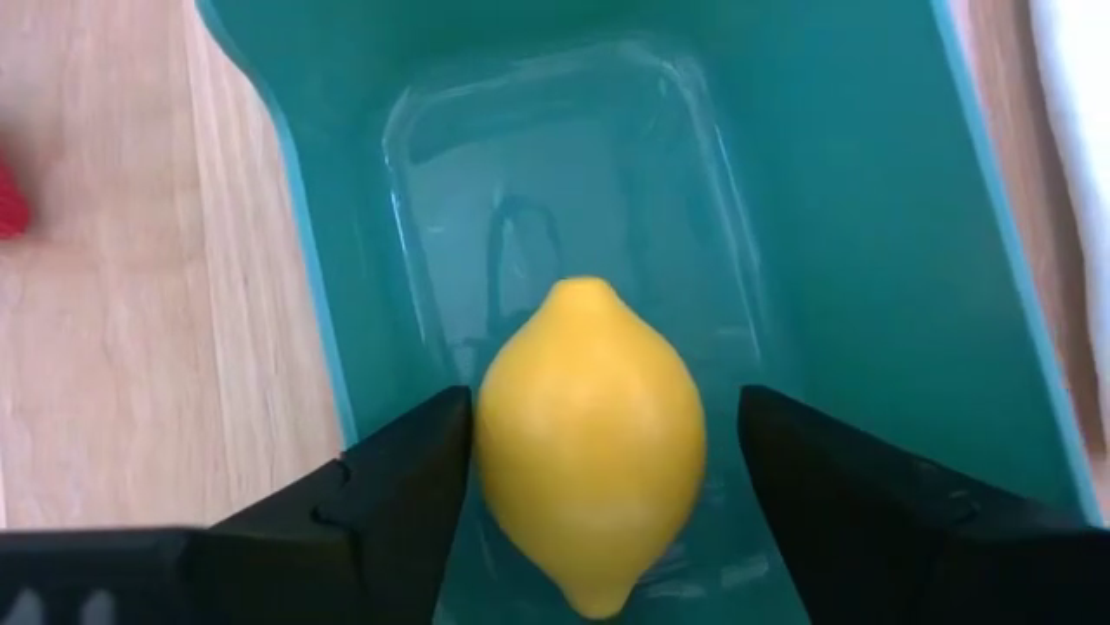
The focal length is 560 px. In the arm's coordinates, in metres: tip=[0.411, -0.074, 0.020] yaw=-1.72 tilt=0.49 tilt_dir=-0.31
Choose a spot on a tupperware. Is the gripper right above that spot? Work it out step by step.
Tupperware: pixel (833, 207)
Where the gripper would land: (611, 416)
Offset right in the image ≈ 0.042 m
Offset up in the image ≈ 0.040 m
Image right, in the arm's axes = (cos(yaw), sin(yaw)) = (cos(-1.72), sin(-1.72)) = (-0.149, -0.989)
Image up, in the arm's axes = (-sin(yaw), cos(yaw)) = (0.989, -0.149)
Move = offset right * image right + offset up * image up = 0.042 * (-0.149, -0.989) + 0.040 * (0.989, -0.149) = (0.033, -0.047) m
Target = tip + move = (0.411, -0.074) + (0.033, -0.047) = (0.444, -0.121) m
Length of the move = sqrt(0.033^2 + (-0.047)^2) = 0.057 m
Lined up (within 0.02 m)? 0.057 >= 0.02, so no
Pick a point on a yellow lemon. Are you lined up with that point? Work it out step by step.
Yellow lemon: pixel (590, 441)
Where the gripper would land: (611, 416)
Offset right in the image ≈ -0.008 m
Offset up in the image ≈ -0.003 m
Image right, in the arm's axes = (cos(yaw), sin(yaw)) = (cos(-1.72), sin(-1.72)) = (-0.149, -0.989)
Image up, in the arm's axes = (-sin(yaw), cos(yaw)) = (0.989, -0.149)
Move = offset right * image right + offset up * image up = -0.008 * (-0.149, -0.989) + (-0.003) * (0.989, -0.149) = (-0.002, 0.008) m
Target = tip + move = (0.411, -0.074) + (-0.002, 0.008) = (0.409, -0.066) m
Length of the move = sqrt((-0.002)^2 + 0.008^2) = 0.008 m
Lined up (within 0.02 m)? 0.008 < 0.02, so yes
